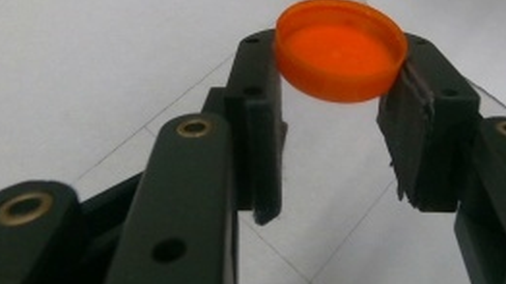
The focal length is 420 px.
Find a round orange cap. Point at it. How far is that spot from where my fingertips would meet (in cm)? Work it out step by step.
Where the fingertips would meet: pixel (321, 88), depth ~ 10.8 cm
Round orange cap: pixel (338, 49), depth ~ 10.6 cm
Forward = object depth - fingertip depth = 10.6 - 10.8 = -0.2 cm
Right of the fingertips ~ 0.4 cm
Down from the fingertips ~ -1.0 cm
Total distance = sqrt(forward**2 + right**2 + down**2) = sqrt((-0.2)**2 + 0.4**2 + (-1.0)**2) = 1.1 cm
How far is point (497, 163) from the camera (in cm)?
7.0
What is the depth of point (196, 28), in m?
0.20
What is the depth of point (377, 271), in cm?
14.4
